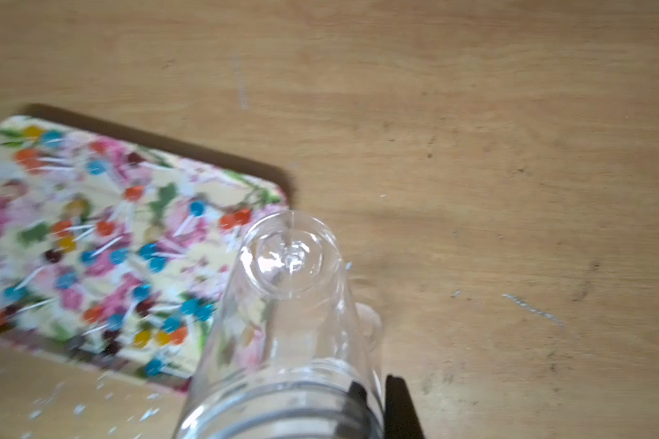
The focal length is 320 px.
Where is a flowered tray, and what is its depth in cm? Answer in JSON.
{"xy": [113, 224], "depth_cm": 32.2}
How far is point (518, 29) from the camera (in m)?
0.301
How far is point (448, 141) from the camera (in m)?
0.309
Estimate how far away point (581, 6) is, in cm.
29.8
